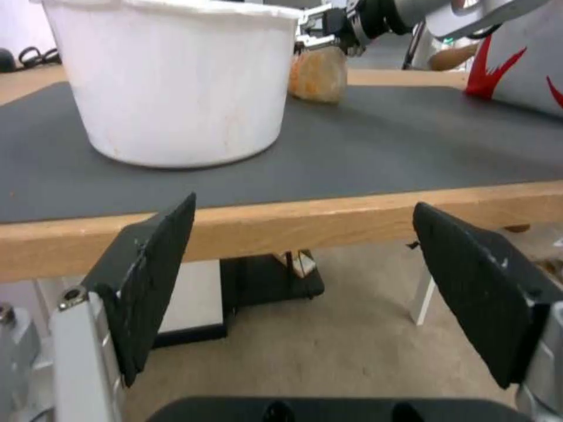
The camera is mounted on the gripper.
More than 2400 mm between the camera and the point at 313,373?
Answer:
Nope
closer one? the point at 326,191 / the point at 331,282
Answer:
The point at 326,191
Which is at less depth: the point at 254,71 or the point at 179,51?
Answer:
The point at 179,51
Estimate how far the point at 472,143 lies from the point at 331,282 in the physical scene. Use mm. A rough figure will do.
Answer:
About 1080 mm
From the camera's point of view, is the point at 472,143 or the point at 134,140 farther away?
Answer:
The point at 472,143
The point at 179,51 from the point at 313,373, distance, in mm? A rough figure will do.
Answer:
About 996 mm
